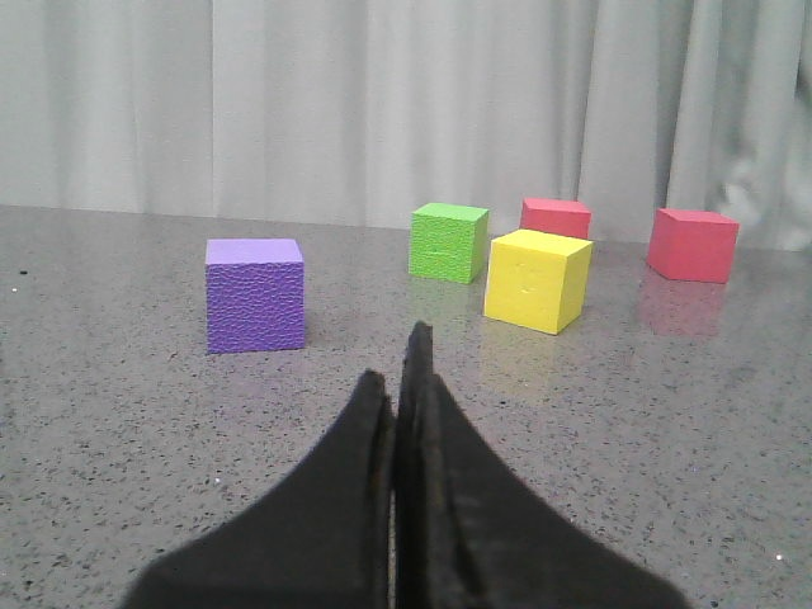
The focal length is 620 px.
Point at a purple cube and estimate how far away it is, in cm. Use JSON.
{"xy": [255, 275], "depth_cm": 38.8}
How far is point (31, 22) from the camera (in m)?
0.712
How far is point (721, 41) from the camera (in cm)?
72.9
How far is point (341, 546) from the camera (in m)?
0.062
